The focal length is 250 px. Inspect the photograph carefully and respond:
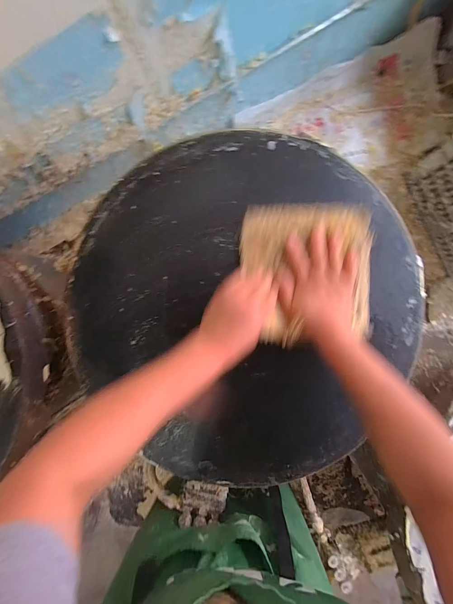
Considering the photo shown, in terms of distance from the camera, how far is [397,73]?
1.032m

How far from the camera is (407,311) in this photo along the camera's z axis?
423 mm

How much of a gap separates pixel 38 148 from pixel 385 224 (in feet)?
3.132

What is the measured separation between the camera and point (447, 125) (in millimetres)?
1027

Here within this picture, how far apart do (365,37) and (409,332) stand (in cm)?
116.0

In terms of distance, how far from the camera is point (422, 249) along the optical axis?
42.72 inches

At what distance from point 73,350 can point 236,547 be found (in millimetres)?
439

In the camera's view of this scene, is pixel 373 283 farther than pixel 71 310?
No

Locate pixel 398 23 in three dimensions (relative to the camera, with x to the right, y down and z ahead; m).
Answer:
(0.643, -1.042, 0.945)

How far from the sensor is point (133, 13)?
0.559 metres

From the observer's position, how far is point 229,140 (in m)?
0.434

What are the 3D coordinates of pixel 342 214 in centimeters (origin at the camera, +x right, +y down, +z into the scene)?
(18.9, -14.3, 41.1)

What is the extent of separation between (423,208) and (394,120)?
0.391 meters

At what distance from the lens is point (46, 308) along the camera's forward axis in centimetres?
62.2

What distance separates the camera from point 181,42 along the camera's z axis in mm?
670

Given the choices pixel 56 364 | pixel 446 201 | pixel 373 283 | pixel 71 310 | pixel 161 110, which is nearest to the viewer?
pixel 373 283

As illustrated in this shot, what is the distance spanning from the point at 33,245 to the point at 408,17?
1815 mm

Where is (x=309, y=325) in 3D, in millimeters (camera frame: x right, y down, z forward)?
(123, 34, 373)

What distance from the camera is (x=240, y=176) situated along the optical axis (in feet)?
1.401

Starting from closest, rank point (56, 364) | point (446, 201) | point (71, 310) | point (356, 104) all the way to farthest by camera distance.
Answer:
1. point (71, 310)
2. point (56, 364)
3. point (446, 201)
4. point (356, 104)

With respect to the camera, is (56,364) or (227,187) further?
(56,364)

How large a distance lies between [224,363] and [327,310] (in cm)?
17.3

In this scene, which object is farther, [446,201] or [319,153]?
[446,201]
